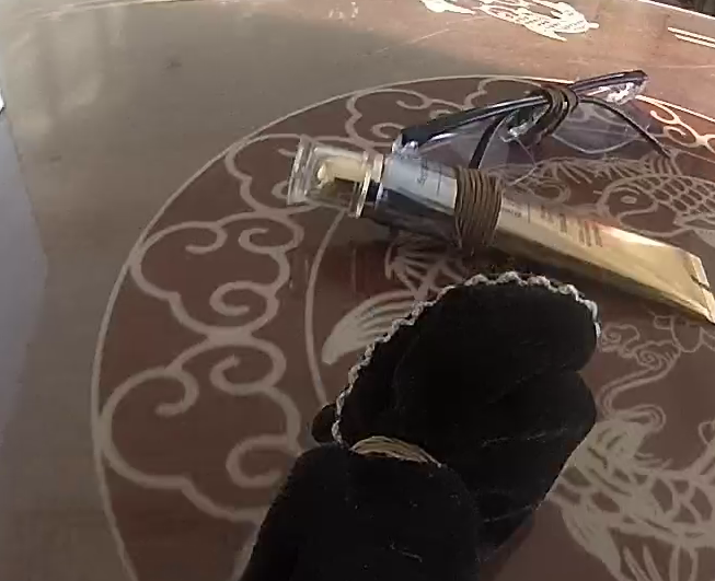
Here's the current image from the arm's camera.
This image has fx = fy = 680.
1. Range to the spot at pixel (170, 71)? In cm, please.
28.9 centimeters
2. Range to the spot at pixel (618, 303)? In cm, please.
19.4 centimeters
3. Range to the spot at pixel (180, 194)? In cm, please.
21.8 centimeters
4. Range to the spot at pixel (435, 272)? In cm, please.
19.5 centimeters
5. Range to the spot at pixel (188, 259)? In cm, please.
19.3 centimeters
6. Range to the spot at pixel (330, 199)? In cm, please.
19.6 centimeters
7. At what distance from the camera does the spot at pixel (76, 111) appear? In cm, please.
26.1 centimeters
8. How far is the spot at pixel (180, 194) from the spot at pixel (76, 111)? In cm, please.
8.6 centimeters
